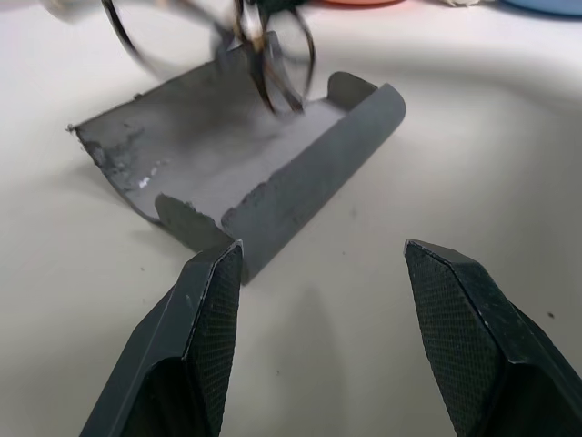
Given the point at (x=295, y=238) and the point at (x=234, y=269), return the one farther from the camera.
A. the point at (x=295, y=238)
B. the point at (x=234, y=269)
A.
What's the 3D distance the point at (x=279, y=405) to the point at (x=432, y=289)?
A. 13.1 cm
B. 6.5 cm
B.
Let me check the distance from the point at (x=295, y=238) to the point at (x=468, y=330).
A. 18.9 cm
B. 6.7 cm
C. 11.3 cm
D. 4.0 cm
C.
Which is nearest the camera out of the point at (x=468, y=330) and the point at (x=279, y=405)?
A. the point at (x=468, y=330)
B. the point at (x=279, y=405)
A.
Give the depth of the point at (x=491, y=397) relative to the camera.
A. 2.9 cm
B. 8.9 cm
C. 4.2 cm
D. 6.1 cm
D.
